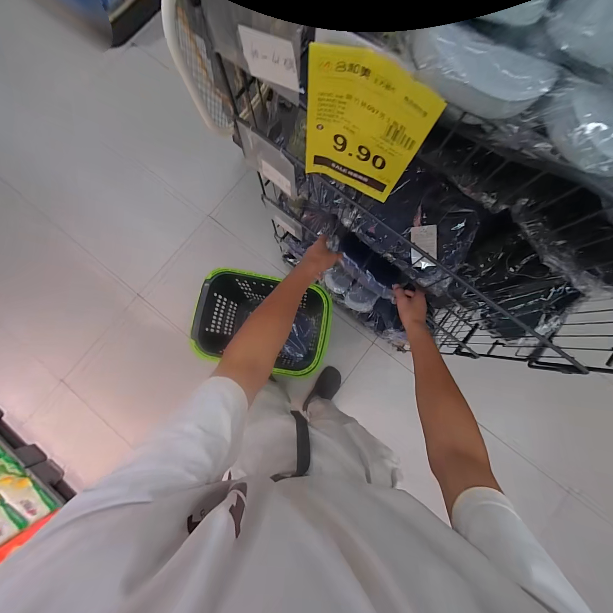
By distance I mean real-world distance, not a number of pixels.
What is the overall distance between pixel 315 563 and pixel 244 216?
6.041 feet

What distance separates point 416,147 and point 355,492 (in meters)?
0.425

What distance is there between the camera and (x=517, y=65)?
0.190m

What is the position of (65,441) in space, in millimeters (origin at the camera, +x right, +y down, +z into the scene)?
(-1376, 768, 1525)

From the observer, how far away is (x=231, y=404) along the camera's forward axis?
0.291 metres

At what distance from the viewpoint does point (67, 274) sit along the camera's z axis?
1.542 metres

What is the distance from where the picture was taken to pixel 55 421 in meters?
1.499

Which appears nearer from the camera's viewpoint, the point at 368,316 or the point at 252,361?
the point at 252,361

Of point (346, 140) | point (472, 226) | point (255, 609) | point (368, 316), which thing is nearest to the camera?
point (255, 609)

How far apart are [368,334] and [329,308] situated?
1.608ft

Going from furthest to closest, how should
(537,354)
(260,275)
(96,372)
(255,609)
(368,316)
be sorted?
(96,372) > (368,316) > (260,275) > (537,354) > (255,609)

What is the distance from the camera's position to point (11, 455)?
1314mm

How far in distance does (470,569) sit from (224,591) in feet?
0.683

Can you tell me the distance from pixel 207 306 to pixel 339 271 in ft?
1.816

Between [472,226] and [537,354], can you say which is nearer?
[472,226]

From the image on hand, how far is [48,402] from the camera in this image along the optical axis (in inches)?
58.39

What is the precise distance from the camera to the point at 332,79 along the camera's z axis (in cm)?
27.5

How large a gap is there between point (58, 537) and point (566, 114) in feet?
1.510

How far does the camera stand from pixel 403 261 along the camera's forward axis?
0.576 metres

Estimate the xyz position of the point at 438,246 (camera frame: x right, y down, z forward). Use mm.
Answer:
(275, -125, 559)

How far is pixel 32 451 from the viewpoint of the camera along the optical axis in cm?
136.7

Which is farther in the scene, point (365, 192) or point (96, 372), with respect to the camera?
point (96, 372)

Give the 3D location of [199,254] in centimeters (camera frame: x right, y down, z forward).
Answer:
(-71.6, -34.6, 178.5)
